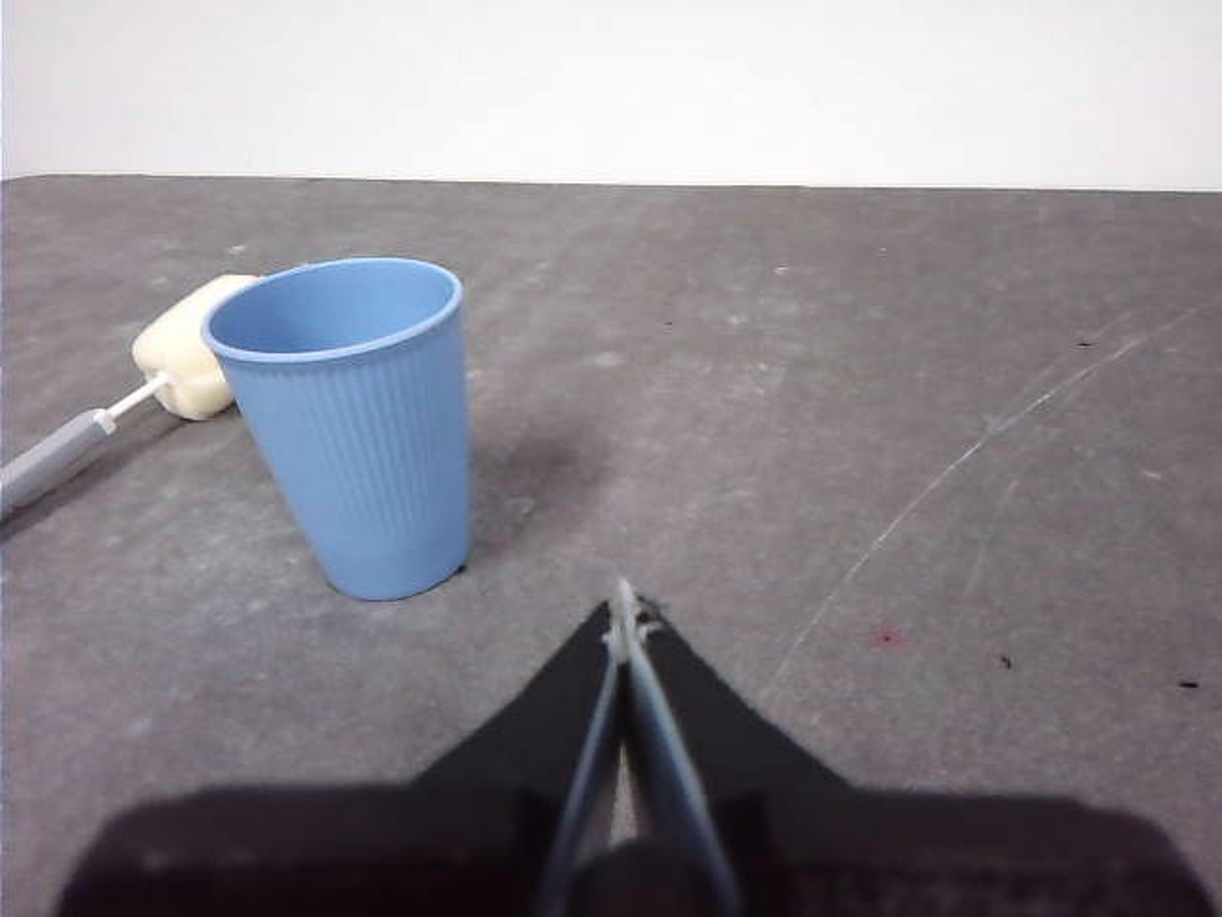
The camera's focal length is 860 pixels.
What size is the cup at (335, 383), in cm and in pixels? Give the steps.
Real size ≈ 12.2 cm
Opposite edges: (330, 261), (346, 593)
Apparent size = sqrt((346 - 330)^2 + (593 - 261)^2) = 332 px
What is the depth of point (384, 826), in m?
0.054
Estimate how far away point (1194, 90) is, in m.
0.606
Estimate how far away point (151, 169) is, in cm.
87.9
